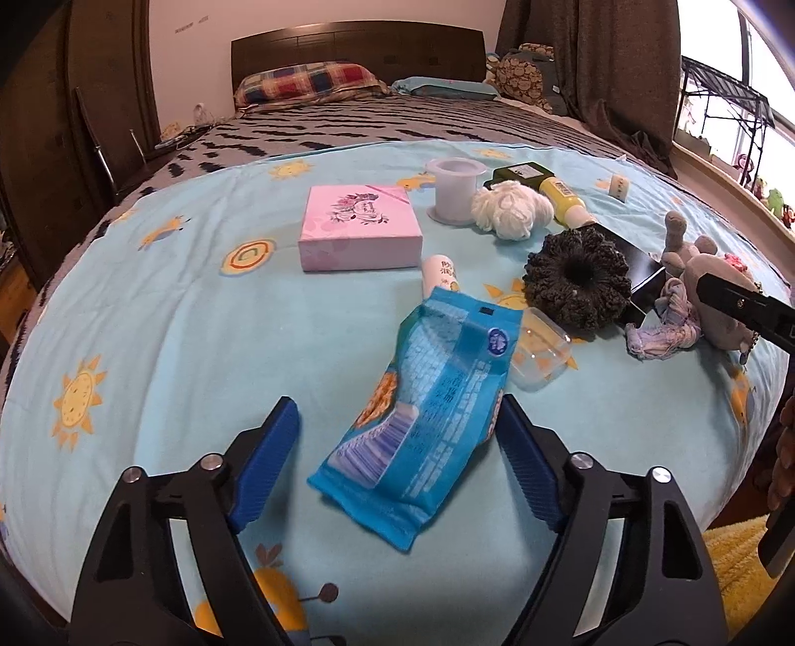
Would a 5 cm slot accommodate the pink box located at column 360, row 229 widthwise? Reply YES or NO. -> NO
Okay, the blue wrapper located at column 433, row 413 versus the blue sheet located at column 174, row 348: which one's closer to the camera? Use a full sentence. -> Between the blue wrapper located at column 433, row 413 and the blue sheet located at column 174, row 348, the lens is nearest to the blue wrapper.
